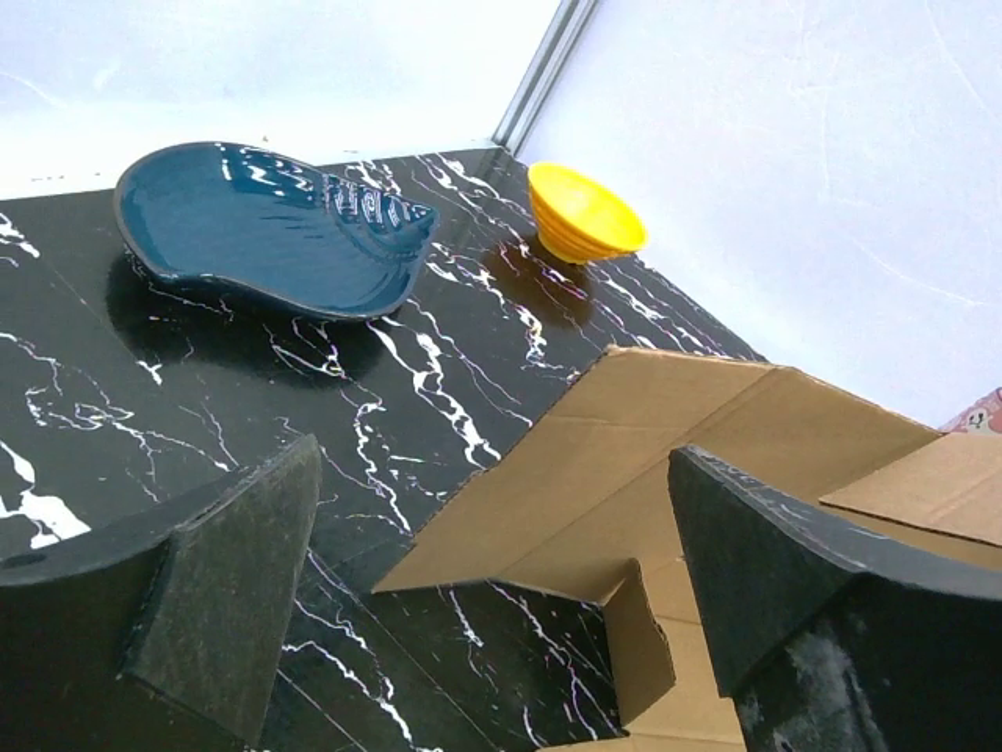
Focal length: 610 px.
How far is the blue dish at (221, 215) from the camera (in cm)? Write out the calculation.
Real span: about 17.2 cm
Edge pixels: (114, 194), (423, 261)
Apparent span = sqrt((423 - 114)^2 + (261 - 194)^2) = 316 px
Distance = focal length * real span / apparent span = 610 * 17.2 / 316 = 33.2 cm
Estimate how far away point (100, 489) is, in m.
0.236
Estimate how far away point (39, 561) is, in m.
0.067
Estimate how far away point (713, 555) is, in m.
0.113
